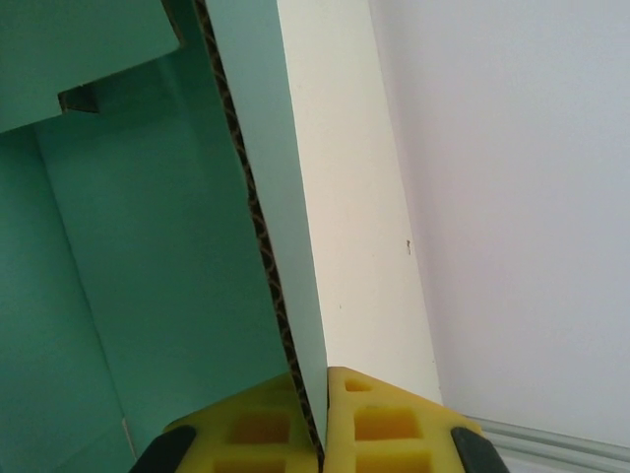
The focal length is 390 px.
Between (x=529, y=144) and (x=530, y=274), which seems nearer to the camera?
(x=529, y=144)

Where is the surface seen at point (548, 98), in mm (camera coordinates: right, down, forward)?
(237, -141, 388)

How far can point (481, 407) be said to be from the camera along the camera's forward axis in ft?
2.05

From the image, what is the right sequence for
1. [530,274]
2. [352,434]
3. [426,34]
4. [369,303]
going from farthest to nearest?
[530,274], [426,34], [369,303], [352,434]

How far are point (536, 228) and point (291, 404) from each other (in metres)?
0.47

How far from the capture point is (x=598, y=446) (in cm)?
54.2

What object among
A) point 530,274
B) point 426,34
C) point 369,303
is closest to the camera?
point 369,303

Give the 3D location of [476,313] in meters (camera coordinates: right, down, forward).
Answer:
(0.229, 0.111, 0.548)

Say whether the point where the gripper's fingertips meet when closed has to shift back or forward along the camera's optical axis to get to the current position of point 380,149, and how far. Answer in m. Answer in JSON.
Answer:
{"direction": "forward", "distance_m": 0.308}

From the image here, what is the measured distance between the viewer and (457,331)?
22.75 inches

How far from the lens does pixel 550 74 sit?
37.9 centimetres

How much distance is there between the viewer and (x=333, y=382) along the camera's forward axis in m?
0.08

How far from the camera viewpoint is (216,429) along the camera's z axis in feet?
0.21

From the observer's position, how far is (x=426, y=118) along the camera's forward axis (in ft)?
1.50

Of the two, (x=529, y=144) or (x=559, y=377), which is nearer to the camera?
(x=529, y=144)

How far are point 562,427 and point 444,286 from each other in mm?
280

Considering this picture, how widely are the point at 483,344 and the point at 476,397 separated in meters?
0.12

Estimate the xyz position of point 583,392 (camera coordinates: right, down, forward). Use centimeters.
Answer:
(36.6, 21.5, 52.3)

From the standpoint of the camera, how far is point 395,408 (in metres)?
0.07

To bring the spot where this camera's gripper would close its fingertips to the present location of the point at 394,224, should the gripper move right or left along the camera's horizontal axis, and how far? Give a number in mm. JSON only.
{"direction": "right", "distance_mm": 85}

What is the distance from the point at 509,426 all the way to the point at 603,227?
36.6cm

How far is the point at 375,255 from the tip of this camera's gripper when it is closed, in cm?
28.9

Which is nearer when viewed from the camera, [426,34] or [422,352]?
[426,34]

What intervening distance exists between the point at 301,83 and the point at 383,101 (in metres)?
0.17

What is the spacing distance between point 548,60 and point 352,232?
0.862 feet

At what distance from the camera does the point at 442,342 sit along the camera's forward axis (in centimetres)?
60.1

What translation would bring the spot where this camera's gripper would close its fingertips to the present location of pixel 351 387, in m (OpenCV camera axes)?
(0.006, -0.004, -0.014)
